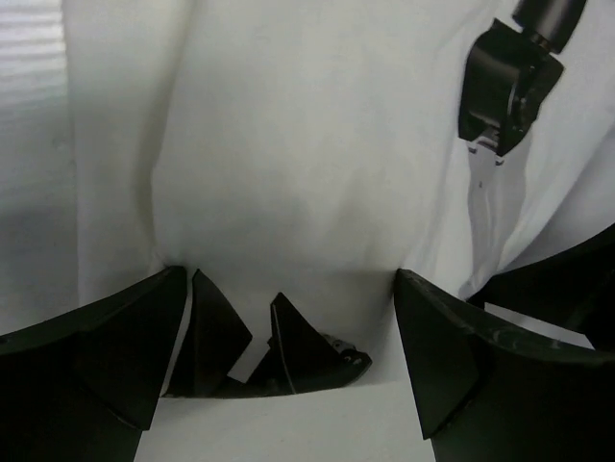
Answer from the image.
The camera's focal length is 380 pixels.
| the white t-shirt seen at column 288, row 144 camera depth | 0.131 meters |
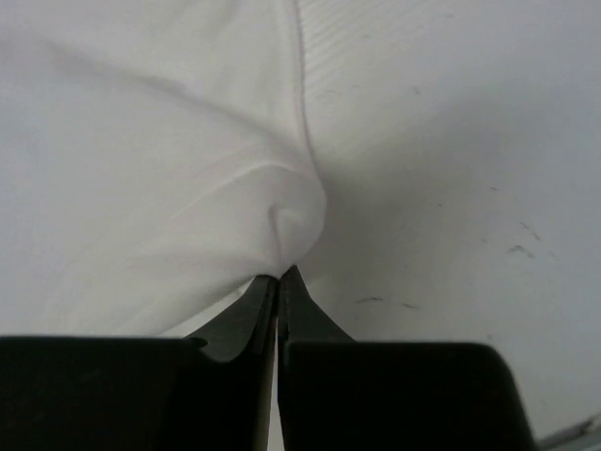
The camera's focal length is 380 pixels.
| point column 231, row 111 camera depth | 0.187 meters |
